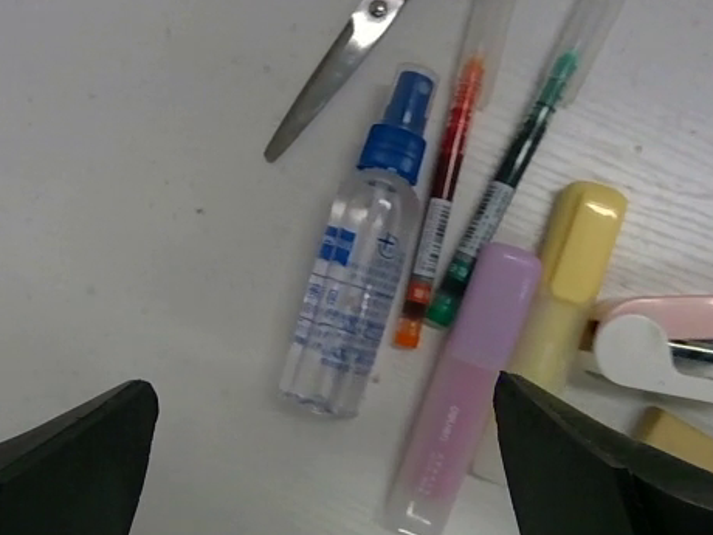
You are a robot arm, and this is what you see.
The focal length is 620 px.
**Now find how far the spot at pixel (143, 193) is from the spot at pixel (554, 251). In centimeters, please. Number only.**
16.3

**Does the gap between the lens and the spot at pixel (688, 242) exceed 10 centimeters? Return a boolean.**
true

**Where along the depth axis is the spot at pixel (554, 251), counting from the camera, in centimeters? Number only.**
22.8

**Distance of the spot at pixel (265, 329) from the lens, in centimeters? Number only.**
24.4

